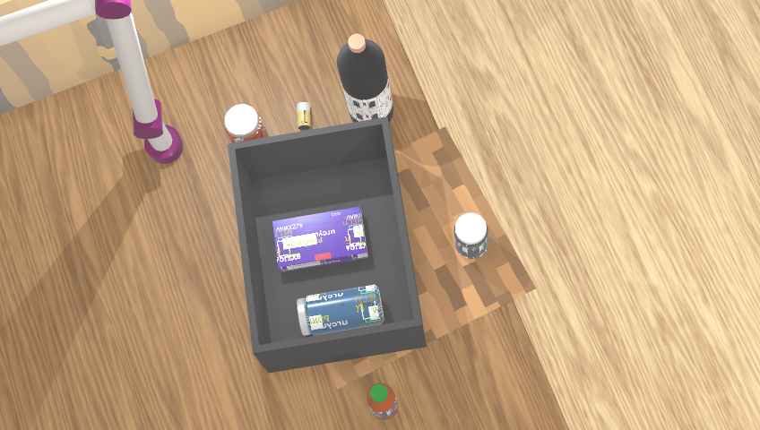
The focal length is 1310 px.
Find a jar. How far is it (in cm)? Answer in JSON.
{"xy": [470, 236], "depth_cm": 240.0}
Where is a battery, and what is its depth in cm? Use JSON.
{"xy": [303, 116], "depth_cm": 258.8}
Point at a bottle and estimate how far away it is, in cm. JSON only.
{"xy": [382, 400], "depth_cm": 229.4}
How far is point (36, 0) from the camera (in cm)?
235.7
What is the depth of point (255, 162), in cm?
249.7
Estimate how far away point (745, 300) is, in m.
3.337
